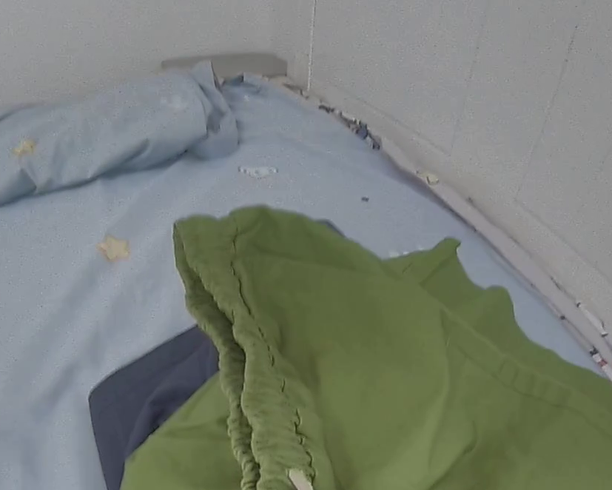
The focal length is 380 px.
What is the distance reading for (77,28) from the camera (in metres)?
1.173

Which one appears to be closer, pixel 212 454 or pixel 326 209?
pixel 212 454

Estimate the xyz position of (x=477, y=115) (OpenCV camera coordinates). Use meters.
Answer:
(0.218, -0.173, 0.480)

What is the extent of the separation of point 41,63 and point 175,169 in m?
1.138

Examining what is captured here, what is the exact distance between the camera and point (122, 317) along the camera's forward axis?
287 millimetres

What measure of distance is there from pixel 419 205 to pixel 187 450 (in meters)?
0.408

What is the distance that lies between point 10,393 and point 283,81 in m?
0.963

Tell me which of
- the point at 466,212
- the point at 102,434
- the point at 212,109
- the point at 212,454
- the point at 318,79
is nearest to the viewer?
the point at 212,454

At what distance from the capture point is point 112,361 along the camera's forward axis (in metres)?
0.251

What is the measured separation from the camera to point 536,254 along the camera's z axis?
40.8cm

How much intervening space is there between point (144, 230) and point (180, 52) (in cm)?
122.5

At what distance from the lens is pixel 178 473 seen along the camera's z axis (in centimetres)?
14.5

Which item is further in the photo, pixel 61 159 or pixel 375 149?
pixel 375 149

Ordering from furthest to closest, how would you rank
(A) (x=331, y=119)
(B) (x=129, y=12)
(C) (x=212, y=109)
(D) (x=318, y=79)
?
(B) (x=129, y=12) → (D) (x=318, y=79) → (A) (x=331, y=119) → (C) (x=212, y=109)

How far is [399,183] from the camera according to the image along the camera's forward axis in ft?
1.709

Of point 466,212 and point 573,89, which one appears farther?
point 466,212

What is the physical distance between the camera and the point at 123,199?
0.453 m

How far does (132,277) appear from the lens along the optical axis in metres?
0.330

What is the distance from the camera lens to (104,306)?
0.974 feet

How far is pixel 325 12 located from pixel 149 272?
29.98 inches

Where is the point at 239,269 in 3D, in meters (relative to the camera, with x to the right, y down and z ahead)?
(-0.034, 0.012, 0.196)

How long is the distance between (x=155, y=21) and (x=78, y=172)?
1.076 metres

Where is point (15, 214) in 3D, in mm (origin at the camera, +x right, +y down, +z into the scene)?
(-370, -60, 427)
